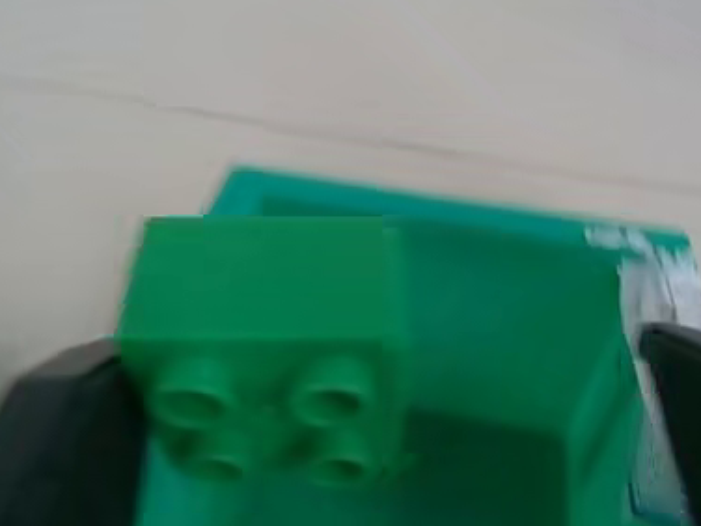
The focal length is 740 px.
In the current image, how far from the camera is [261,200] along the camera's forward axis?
0.617ft

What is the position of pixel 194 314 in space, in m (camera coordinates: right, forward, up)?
(-0.017, 0.083, -0.006)

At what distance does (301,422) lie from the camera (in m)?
0.086

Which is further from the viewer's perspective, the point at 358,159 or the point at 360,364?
the point at 358,159

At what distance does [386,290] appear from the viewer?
0.280 feet

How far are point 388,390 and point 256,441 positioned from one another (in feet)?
0.061

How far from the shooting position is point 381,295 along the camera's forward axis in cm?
8.5

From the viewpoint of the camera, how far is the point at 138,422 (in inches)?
3.51

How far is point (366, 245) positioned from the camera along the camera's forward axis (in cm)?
9.0

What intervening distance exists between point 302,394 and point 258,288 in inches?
0.52

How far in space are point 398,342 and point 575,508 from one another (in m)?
0.147

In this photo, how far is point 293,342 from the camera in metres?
0.081

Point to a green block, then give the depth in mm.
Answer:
(267, 344), 81 mm

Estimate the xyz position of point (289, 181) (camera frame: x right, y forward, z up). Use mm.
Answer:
(-15, 191, 21)

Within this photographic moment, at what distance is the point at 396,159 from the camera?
0.342 meters

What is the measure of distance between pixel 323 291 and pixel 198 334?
15mm
